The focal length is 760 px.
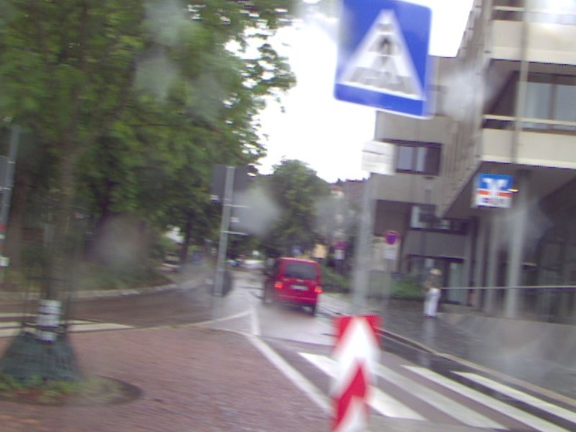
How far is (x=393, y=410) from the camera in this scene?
9.18 m

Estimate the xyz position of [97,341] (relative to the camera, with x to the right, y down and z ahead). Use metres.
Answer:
(-2.90, 1.85, 11.58)

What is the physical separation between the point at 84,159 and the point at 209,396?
2.83 m

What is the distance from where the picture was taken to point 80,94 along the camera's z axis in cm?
764

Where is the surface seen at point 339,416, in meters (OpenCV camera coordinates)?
(0.54, 2.07, 8.04)

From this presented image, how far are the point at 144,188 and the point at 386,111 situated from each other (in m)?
23.8

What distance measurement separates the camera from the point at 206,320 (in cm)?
1878

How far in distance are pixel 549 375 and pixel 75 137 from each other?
10957mm

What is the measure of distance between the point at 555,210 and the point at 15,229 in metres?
23.7

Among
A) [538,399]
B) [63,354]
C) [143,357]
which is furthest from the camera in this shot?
[538,399]

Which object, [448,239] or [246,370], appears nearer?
[246,370]

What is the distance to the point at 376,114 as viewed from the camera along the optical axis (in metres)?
5.01

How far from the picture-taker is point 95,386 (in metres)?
7.63

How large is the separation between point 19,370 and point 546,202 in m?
28.2

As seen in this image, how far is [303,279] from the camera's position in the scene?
27024 millimetres

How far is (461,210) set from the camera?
126 ft

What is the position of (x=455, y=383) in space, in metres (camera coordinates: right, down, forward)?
(2.88, 2.78, 12.87)

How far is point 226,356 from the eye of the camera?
40.2 ft

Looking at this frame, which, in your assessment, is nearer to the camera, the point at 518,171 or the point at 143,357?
the point at 143,357

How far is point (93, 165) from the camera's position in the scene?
328 inches

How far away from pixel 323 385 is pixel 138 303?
13.2 m

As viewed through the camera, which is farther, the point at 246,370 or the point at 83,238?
the point at 246,370

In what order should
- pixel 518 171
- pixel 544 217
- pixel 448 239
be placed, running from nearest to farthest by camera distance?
pixel 518 171
pixel 544 217
pixel 448 239
